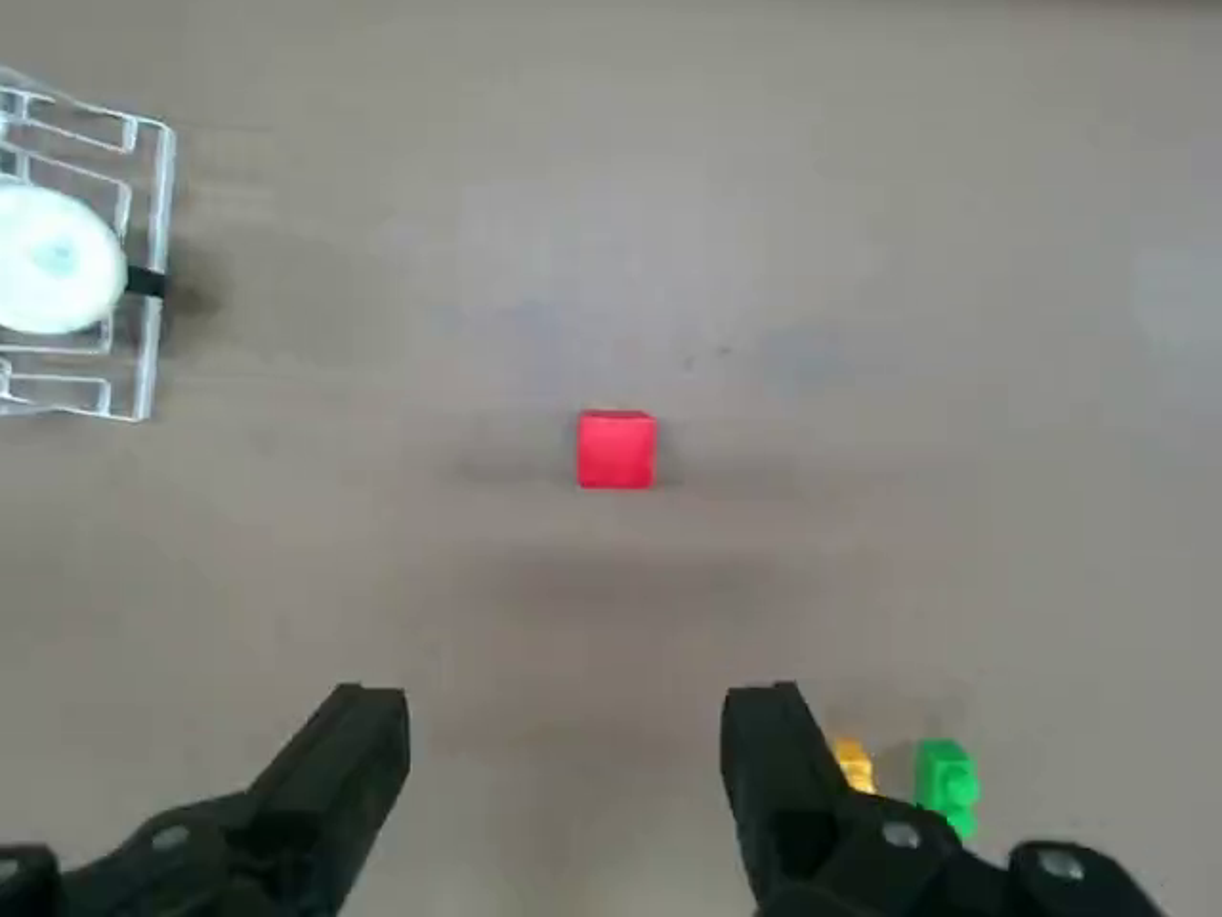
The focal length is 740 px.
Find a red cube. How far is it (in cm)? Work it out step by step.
Location: (617, 440)
Opposite edges: (616, 411), (616, 488)
Size in the image = 488 - 411 = 77 px
Actual size ≈ 5.1 cm
Distance from the camera = focal length × actual size / size in the image = 740 × 5.1 / 77 = 49.0 cm
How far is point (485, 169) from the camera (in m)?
0.56
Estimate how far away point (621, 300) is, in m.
0.58
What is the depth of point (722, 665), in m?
0.62
